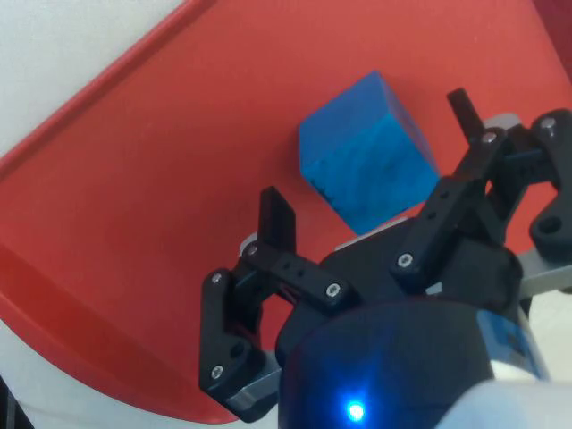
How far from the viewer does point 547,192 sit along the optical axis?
30.7 centimetres

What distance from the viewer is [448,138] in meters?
0.287

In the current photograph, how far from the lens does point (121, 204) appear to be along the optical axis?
0.318 m

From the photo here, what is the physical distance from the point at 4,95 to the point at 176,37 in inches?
3.96

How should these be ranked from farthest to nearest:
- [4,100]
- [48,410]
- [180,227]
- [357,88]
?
1. [48,410]
2. [180,227]
3. [4,100]
4. [357,88]

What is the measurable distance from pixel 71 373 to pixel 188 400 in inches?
3.42

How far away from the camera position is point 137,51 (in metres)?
0.247

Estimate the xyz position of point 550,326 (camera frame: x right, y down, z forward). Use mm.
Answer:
(180, 70, 377)

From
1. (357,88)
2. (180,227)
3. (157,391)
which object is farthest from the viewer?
(157,391)

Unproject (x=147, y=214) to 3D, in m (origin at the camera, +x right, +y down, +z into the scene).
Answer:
(-0.083, -0.006, 0.322)

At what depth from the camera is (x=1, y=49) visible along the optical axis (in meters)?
0.269

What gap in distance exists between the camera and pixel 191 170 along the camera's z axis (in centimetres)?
30.2

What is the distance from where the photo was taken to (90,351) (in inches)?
14.31

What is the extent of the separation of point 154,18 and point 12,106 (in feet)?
0.306

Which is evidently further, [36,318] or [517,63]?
[36,318]

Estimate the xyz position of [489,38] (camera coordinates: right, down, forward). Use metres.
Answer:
(0.094, -0.086, 0.255)

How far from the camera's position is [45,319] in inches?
13.66

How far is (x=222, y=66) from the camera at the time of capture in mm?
266

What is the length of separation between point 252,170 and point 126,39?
9.1cm

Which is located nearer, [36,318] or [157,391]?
[36,318]

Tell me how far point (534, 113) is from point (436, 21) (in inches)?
2.86

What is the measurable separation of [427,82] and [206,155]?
12.1 cm

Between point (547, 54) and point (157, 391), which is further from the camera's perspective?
point (157, 391)
